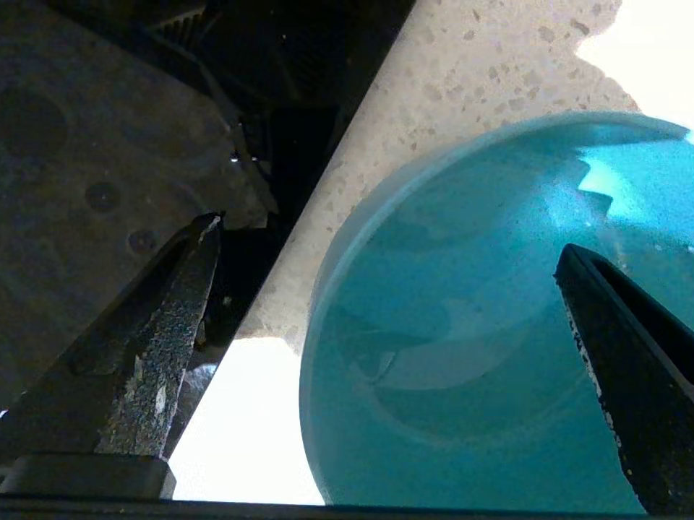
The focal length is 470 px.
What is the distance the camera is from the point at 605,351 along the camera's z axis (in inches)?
3.63

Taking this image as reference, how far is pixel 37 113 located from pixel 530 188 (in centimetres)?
13.2

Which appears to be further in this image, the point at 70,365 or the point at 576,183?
the point at 576,183

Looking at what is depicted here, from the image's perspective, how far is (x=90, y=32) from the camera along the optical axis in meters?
0.113

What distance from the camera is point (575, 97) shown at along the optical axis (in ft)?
0.451

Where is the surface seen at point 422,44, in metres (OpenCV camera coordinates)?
(0.021, -0.059, 0.129)

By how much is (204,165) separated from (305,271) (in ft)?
0.135

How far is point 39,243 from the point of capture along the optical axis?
0.122m

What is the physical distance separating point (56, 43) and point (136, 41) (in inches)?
0.72

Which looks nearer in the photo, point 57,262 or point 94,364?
point 94,364

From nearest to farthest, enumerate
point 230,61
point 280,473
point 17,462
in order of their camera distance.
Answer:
point 17,462 → point 230,61 → point 280,473

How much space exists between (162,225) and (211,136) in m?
0.027

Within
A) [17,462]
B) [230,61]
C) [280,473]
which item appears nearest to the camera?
[17,462]

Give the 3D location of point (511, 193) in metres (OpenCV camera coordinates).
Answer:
(0.048, -0.019, 0.136)

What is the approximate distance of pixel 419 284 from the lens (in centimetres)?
14.3

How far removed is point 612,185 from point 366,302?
7.6cm

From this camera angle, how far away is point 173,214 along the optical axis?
0.415 ft

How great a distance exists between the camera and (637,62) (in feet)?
0.446

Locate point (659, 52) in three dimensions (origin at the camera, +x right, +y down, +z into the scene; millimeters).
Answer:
(90, -60, 135)

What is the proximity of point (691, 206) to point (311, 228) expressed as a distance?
0.327ft

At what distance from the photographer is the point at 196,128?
0.401 ft

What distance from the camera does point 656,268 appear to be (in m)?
0.137

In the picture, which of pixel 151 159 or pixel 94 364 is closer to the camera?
pixel 94 364
